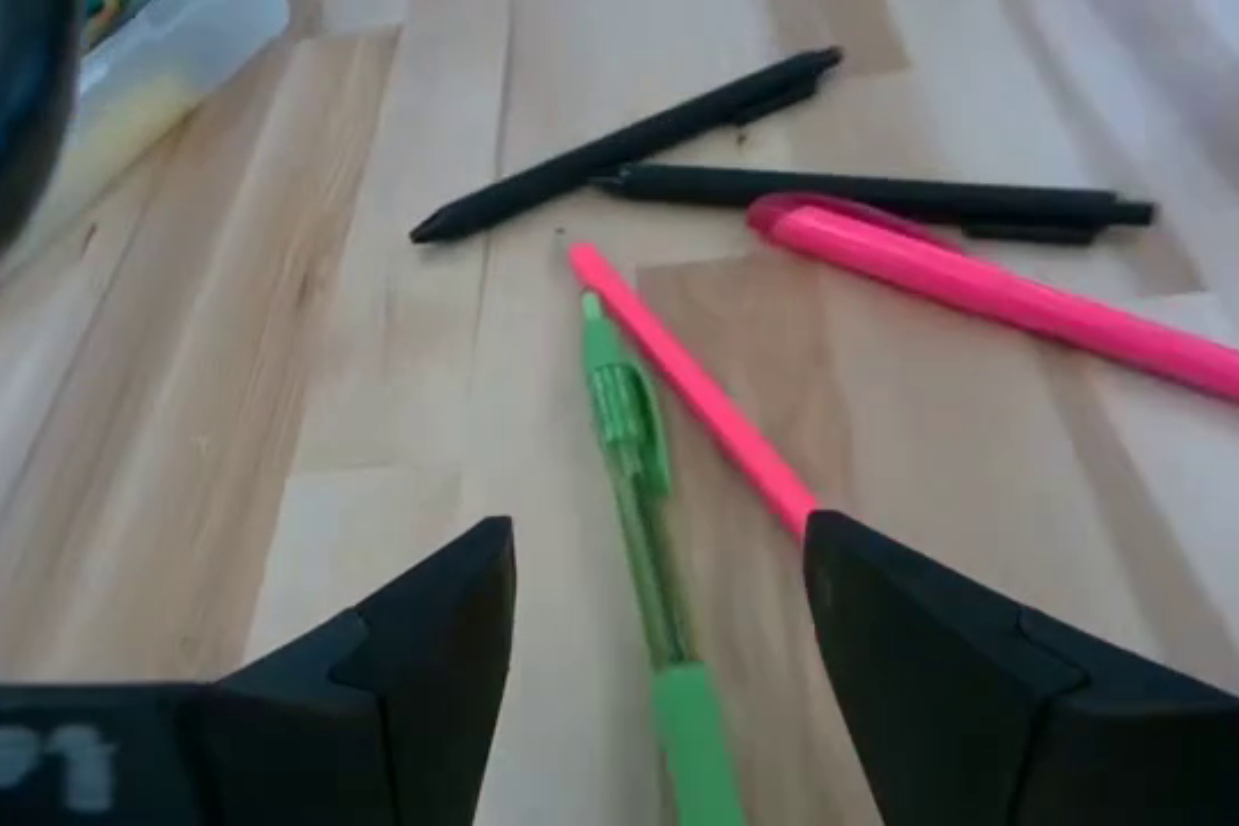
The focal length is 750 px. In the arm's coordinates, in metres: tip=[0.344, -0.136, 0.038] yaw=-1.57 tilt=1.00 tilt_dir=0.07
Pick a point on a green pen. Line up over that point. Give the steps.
Green pen: pixel (622, 391)
Where the gripper would land: (675, 648)
Error right in the image ≈ -0.009 m
Error up in the image ≈ 0.059 m
Image right, in the arm's axes = (cos(yaw), sin(yaw)) = (cos(-1.57), sin(-1.57)) = (0.001, -1.000)
Image up, in the arm's axes = (-sin(yaw), cos(yaw)) = (1.000, 0.001)
Move = error right × image right + error up × image up = -0.009 × (0.001, -1.000) + 0.059 × (1.000, 0.001) = (0.059, 0.009) m
Goal = tip + move = (0.344, -0.136) + (0.059, 0.009) = (0.403, -0.127) m
Distance to move = √(0.059² + 0.009²) = 0.060 m
Already lined up (within 0.02 m)? 0.060 ≥ 0.02, so no
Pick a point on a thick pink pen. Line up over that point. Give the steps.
Thick pink pen: pixel (866, 242)
Where the gripper would land: (675, 648)
Error right in the image ≈ 0.053 m
Error up in the image ≈ 0.096 m
Image right, in the arm's axes = (cos(yaw), sin(yaw)) = (cos(-1.57), sin(-1.57)) = (0.001, -1.000)
Image up, in the arm's axes = (-sin(yaw), cos(yaw)) = (1.000, 0.001)
Move = error right × image right + error up × image up = 0.053 × (0.001, -1.000) + 0.096 × (1.000, 0.001) = (0.096, -0.053) m
Goal = tip + move = (0.344, -0.136) + (0.096, -0.053) = (0.440, -0.189) m
Distance to move = √(0.096² + (-0.053)²) = 0.110 m
Already lined up (within 0.02 m)? 0.110 ≥ 0.02, so no
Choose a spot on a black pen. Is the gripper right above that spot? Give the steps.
Black pen: pixel (781, 83)
Where the gripper would land: (675, 648)
Error right in the image ≈ 0.042 m
Error up in the image ≈ 0.169 m
Image right, in the arm's axes = (cos(yaw), sin(yaw)) = (cos(-1.57), sin(-1.57)) = (0.001, -1.000)
Image up, in the arm's axes = (-sin(yaw), cos(yaw)) = (1.000, 0.001)
Move = error right × image right + error up × image up = 0.042 × (0.001, -1.000) + 0.169 × (1.000, 0.001) = (0.169, -0.042) m
Goal = tip + move = (0.344, -0.136) + (0.169, -0.042) = (0.513, -0.178) m
Distance to move = √(0.169² + (-0.042)²) = 0.174 m
Lined up (within 0.02 m)? 0.174 ≥ 0.02, so no
